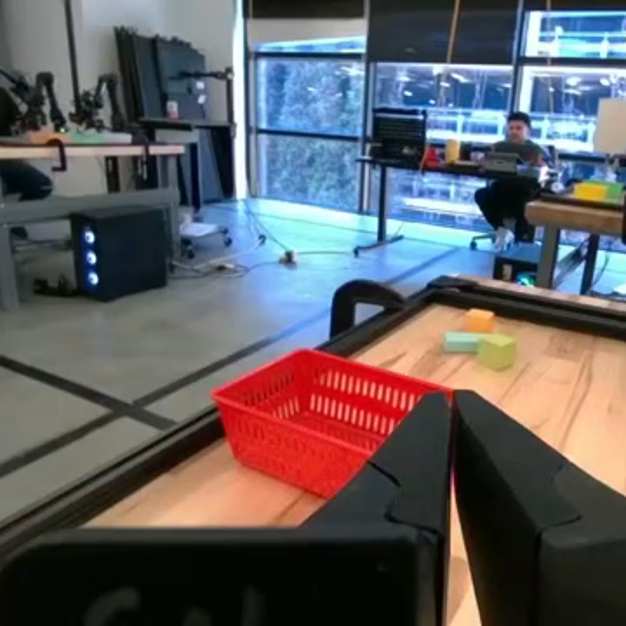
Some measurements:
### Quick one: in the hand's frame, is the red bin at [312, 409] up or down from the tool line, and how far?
7.3 inches down

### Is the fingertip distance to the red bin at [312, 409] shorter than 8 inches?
No

